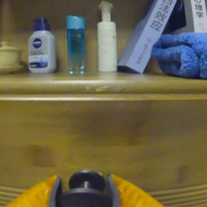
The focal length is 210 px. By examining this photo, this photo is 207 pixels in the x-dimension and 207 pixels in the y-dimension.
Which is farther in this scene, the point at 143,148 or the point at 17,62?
the point at 17,62

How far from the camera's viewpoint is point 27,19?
0.493 metres

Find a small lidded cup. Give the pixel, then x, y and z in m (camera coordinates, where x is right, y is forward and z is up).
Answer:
(4, 56), at (-0.211, 0.410, 0.117)

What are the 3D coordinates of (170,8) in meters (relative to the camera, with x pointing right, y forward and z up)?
(0.126, 0.337, 0.198)

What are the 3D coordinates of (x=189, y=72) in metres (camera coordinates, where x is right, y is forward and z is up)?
(0.091, 0.209, 0.037)

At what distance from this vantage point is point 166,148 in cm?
16.6

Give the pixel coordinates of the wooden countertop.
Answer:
(80, 83)

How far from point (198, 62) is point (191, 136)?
8.8 centimetres

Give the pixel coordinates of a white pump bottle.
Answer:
(106, 38)

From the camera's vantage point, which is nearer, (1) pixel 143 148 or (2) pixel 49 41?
(1) pixel 143 148

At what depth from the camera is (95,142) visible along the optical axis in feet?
0.530

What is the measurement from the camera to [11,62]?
1.390 feet

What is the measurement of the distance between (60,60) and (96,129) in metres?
0.395

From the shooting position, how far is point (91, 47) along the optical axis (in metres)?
0.513

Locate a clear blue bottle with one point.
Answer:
[75,44]

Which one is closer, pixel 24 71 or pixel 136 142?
pixel 136 142

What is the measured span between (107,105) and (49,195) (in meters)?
0.085

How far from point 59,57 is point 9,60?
5.20 inches

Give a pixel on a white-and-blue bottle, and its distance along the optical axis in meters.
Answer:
(42, 46), 0.417 meters

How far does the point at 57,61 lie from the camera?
1.680ft

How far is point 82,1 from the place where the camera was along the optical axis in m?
0.491

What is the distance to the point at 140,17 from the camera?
459 millimetres
